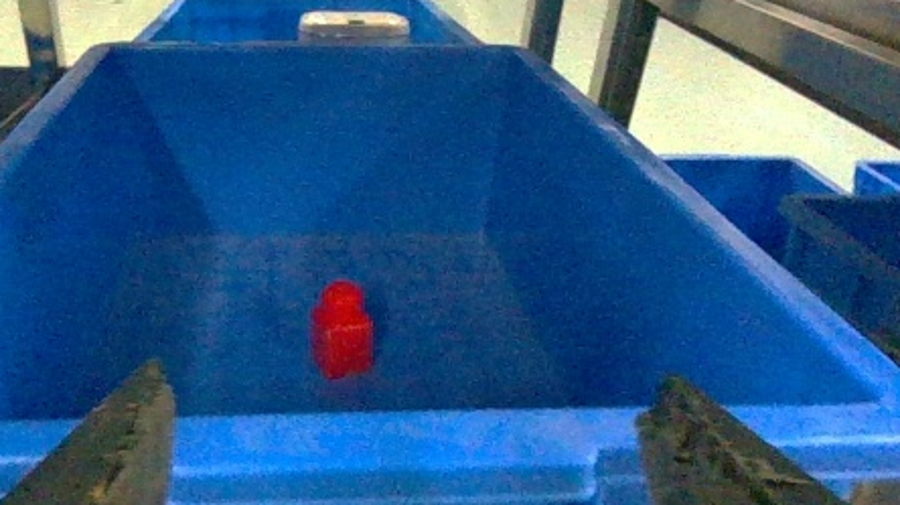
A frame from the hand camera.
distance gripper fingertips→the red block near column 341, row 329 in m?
Around 0.419 metres.

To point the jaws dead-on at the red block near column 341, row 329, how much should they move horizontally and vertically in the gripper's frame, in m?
0.008 metres to the left, 0.256 metres down.

